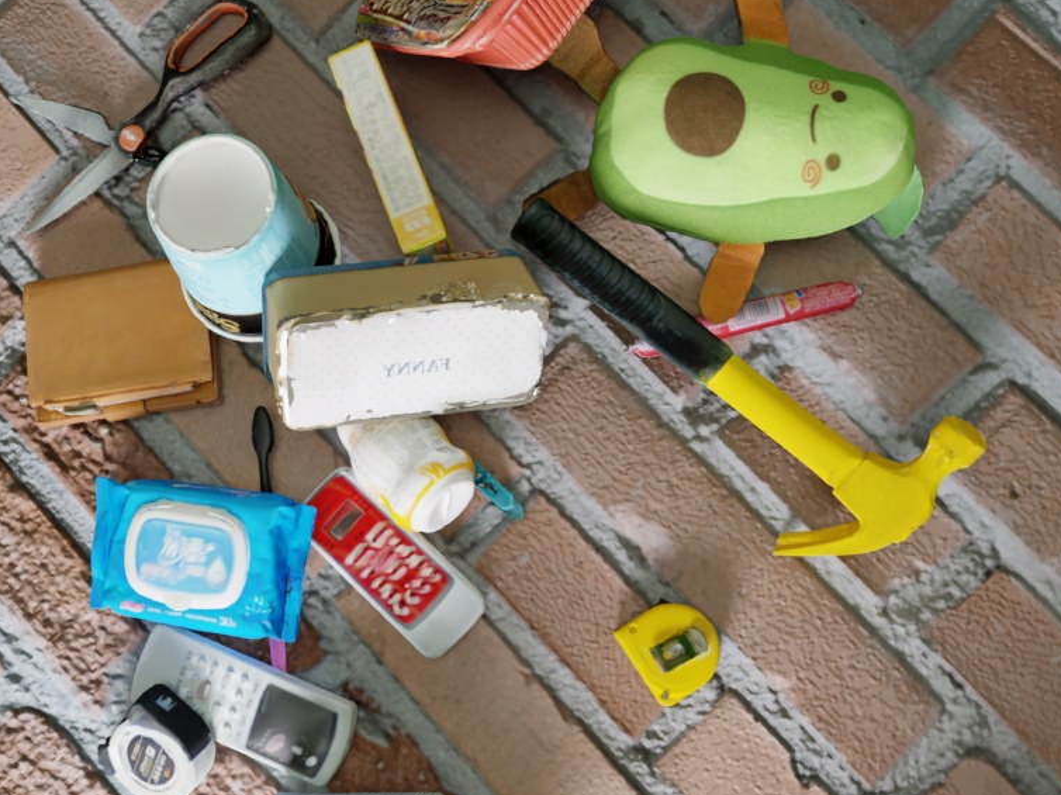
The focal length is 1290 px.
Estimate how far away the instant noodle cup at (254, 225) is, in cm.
80.4
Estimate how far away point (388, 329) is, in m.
0.761
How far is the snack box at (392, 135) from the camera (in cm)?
83.5
